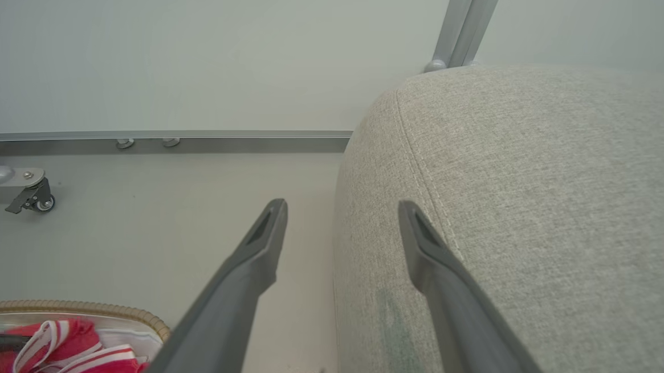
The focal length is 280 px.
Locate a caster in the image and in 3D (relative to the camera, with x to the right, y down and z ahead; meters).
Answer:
(30, 191), at (-0.560, 0.009, 0.489)

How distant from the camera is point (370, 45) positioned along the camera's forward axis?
48.5 centimetres

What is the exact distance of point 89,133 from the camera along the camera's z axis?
572 mm

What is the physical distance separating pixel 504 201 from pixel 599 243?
0.136ft

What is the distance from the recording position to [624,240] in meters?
0.12

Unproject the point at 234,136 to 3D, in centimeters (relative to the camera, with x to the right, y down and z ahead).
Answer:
(-21.3, -10.9, 60.8)

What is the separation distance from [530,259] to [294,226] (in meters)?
0.44

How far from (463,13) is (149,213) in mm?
675

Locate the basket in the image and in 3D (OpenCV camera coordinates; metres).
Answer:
(81, 308), at (-0.258, 0.126, 0.275)

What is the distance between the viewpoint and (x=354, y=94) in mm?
554

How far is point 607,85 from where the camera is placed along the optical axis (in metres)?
0.21

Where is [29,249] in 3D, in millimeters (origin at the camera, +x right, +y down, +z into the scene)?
(-540, 113, 469)

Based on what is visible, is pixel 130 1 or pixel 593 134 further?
pixel 130 1

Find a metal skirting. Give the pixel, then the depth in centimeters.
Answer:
(161, 135), 58.9 centimeters

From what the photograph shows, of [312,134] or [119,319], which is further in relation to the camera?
[312,134]

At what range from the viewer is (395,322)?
14.6cm

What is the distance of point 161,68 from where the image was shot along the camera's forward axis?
48.5cm

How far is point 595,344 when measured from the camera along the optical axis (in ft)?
0.32

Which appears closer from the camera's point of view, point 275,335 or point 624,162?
point 624,162

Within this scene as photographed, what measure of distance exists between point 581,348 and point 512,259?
0.04m
